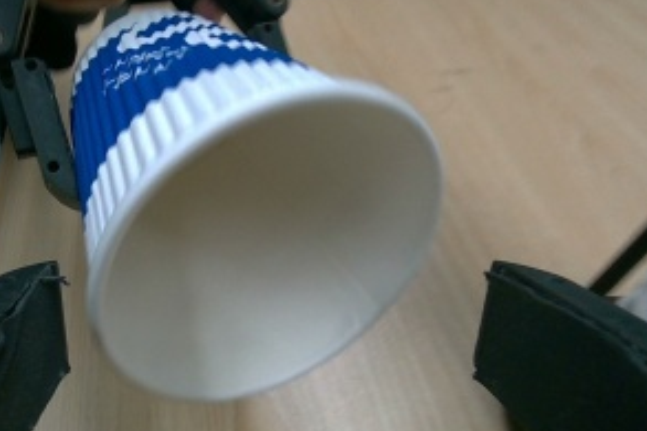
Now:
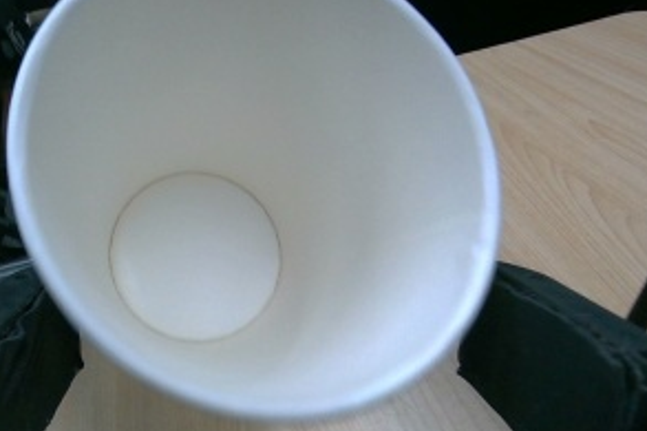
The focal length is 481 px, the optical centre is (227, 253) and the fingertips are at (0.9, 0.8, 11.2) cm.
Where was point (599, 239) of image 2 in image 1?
[582, 186]
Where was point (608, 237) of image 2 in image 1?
[591, 185]
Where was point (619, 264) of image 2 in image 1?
[596, 212]
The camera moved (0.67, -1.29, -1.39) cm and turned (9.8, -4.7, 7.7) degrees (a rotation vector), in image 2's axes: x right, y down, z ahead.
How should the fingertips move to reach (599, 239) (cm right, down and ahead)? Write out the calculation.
In image 1: (582, 186)
Lens distortion: small
Corrected for the turn = (582, 186) rotated by (-9.8, 4.7, -7.7) degrees = (632, 215)
Shift in x = 632 - 599 = 33 px
Pixels from centre = 632 - 227 = 405 px
Depth = (focal length * move right - pixels from centre * move ahead) / shift = (481 * 0.67 - 405 * (-1.39)) / 33 = (322.27 - (-562.95)) / 33 = 885.22 / 33 = 26.8 cm
Right of the camera ~ 21.0 cm
Down from the camera ~ -0.8 cm
Offset = (right, down, depth) - fingertips = (21.0, -0.8, 26.8) - (0.9, 0.8, 11.2) = (20.1, -1.6, 15.6) cm
Between the fingers? no
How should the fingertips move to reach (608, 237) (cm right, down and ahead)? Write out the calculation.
In image 1: (591, 185)
Lens distortion: small
Corrected for the turn = (591, 185) rotated by (-9.8, 4.7, -7.7) degrees = (642, 213)
Shift in x = 642 - 608 = 34 px
Pixels from centre = 642 - 227 = 415 px
Depth = (focal length * move right - pixels from centre * move ahead) / shift = (481 * 0.67 - 415 * (-1.39)) / 34 = (322.27 - (-576.85)) / 34 = 899.12 / 34 = 26.4 cm
Right of the camera ~ 21.2 cm
Down from the camera ~ -0.9 cm
Offset = (right, down, depth) - fingertips = (21.2, -0.9, 26.4) - (0.9, 0.8, 11.2) = (20.3, -1.7, 15.2) cm
Between the fingers? no
